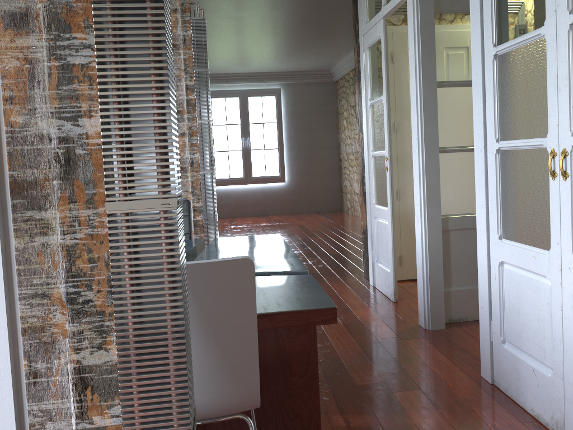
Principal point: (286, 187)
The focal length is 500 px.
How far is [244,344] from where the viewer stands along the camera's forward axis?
127 cm

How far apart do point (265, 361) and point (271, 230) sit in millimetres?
6113

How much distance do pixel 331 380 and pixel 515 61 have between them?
1769mm

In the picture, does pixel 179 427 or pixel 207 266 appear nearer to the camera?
pixel 179 427

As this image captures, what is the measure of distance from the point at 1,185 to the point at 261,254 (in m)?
1.86

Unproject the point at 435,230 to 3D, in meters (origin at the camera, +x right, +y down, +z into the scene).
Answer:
(0.96, 0.28, 3.19)

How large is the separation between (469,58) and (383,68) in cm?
70

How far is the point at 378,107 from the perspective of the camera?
401cm

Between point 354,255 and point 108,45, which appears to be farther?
point 354,255

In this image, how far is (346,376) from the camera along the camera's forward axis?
261 centimetres

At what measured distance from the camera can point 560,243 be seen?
1.88 m

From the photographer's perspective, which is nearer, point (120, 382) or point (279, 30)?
point (120, 382)

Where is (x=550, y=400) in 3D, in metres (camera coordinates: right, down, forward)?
(1.06, 0.86, 2.00)

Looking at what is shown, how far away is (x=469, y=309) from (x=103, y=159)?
3.11m

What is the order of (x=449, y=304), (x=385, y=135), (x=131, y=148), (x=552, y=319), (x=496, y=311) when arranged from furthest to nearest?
(x=385, y=135)
(x=449, y=304)
(x=496, y=311)
(x=552, y=319)
(x=131, y=148)

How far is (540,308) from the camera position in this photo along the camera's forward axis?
2043 mm

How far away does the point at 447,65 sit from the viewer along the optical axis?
3.27 m

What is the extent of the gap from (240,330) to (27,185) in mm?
659

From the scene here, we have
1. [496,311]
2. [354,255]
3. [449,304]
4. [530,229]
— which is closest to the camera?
[530,229]

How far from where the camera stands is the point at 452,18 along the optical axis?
10.7ft

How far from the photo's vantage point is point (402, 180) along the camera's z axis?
4.45 metres

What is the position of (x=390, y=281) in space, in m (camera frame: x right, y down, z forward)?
(0.82, 0.74, 3.92)

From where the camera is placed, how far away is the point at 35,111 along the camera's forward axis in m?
0.80
